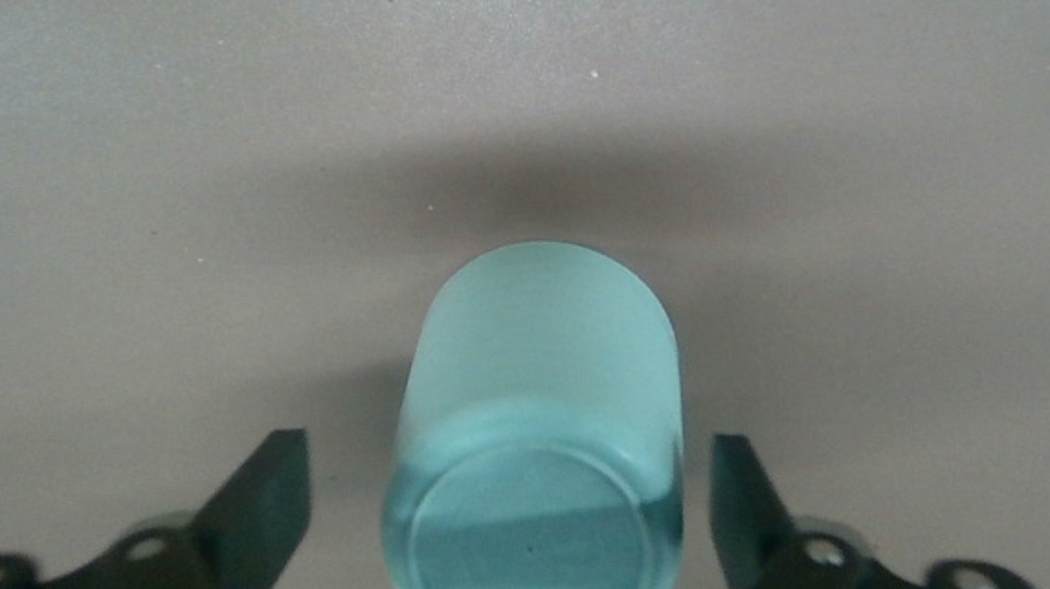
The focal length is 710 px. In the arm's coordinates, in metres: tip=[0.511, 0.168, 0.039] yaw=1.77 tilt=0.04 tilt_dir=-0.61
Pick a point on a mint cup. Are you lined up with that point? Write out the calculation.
Mint cup: pixel (533, 500)
Spot straight below the gripper: (517, 453)
Gap right in the image ≈ 0.006 m
Gap up in the image ≈ 0.013 m, ignoring height (the point only appears below the landing spot because of the viewpoint)
Image right, in the arm's axes = (cos(yaw), sin(yaw)) = (cos(1.77), sin(1.77)) = (-0.198, 0.980)
Image up, in the arm's axes = (-sin(yaw), cos(yaw)) = (-0.980, -0.198)
Move = gap right × image right + gap up × image up = 0.006 × (-0.198, 0.980) + 0.013 × (-0.980, -0.198) = (-0.014, 0.003) m
Goal = tip + move = (0.511, 0.168) + (-0.014, 0.003) = (0.497, 0.171) m
Length of the move = √((-0.014)² + 0.003²) = 0.014 m
Lined up (within 0.02 m)? 0.014 < 0.02, so yes
